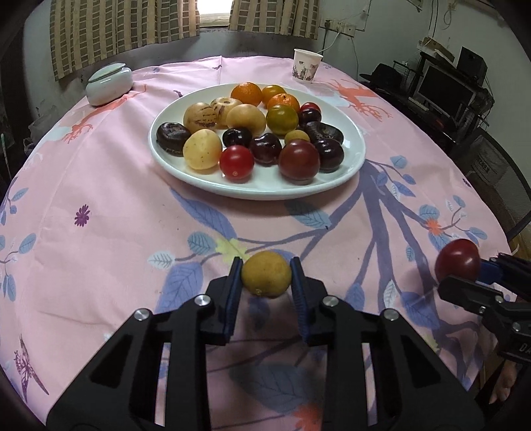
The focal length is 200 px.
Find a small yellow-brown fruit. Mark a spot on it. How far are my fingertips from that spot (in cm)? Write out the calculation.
Where the fingertips would meet: pixel (265, 263), depth ≈ 13.1 cm
Small yellow-brown fruit: pixel (266, 277), depth ≈ 10.3 cm
Ahead = object depth − fingertip depth = 10.3 − 13.1 = -2.8 cm
Right of the fingertips ≈ 0.1 cm
Down from the fingertips ≈ 0.1 cm
Total distance = √(ahead² + right² + down²) = √((-2.8)² + 0.1² + 0.1²) = 2.8 cm
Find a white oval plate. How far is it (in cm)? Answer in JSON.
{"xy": [357, 156], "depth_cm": 19.9}
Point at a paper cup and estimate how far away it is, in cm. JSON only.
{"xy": [307, 65], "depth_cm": 38.8}
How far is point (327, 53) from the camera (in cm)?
93.8
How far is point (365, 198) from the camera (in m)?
0.201
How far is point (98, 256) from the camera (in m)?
0.129
